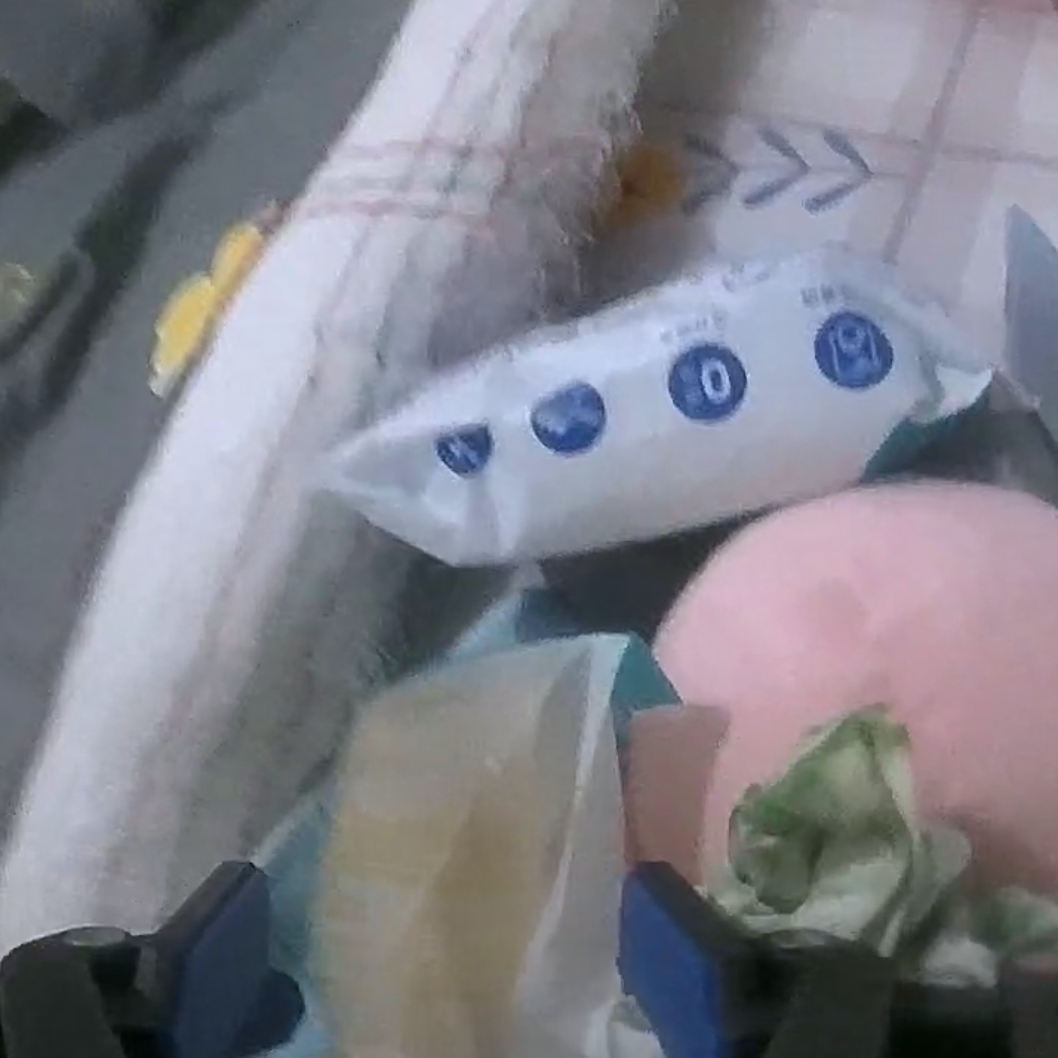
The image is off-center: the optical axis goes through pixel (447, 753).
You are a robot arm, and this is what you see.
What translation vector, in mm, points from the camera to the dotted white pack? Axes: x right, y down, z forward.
[38, -42, 192]
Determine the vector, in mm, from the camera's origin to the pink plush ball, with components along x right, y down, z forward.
[74, 2, 161]
